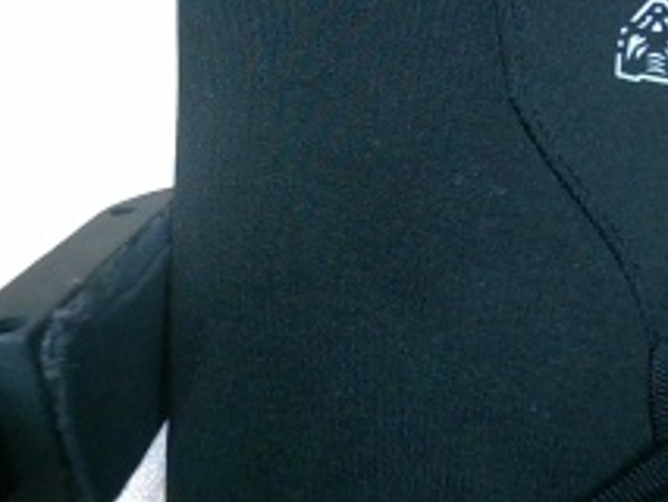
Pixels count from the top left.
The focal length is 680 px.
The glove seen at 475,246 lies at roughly 87 mm from the camera.
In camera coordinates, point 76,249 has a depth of 84 mm.
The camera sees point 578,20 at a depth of 93 mm.
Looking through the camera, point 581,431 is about 81 mm away.
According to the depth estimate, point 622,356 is 83 mm from the camera.
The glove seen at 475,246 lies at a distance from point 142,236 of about 41 mm.
